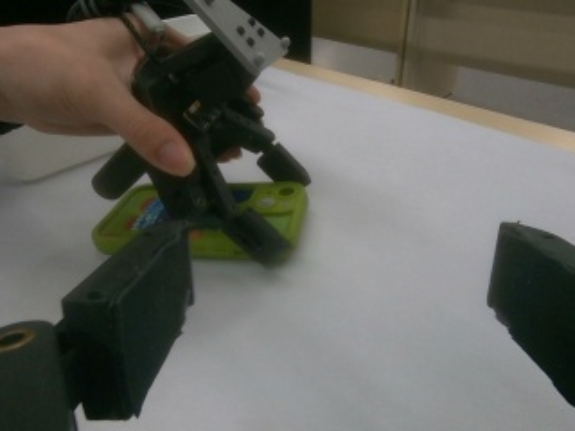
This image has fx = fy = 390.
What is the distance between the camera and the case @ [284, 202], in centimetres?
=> 29.1 cm
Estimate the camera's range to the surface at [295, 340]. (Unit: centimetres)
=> 22.3 cm
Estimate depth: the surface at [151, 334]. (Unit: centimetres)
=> 7.7 cm
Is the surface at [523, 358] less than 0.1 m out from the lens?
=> no
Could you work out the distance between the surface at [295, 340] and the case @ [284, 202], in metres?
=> 0.107 m
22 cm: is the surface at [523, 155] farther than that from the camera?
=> yes
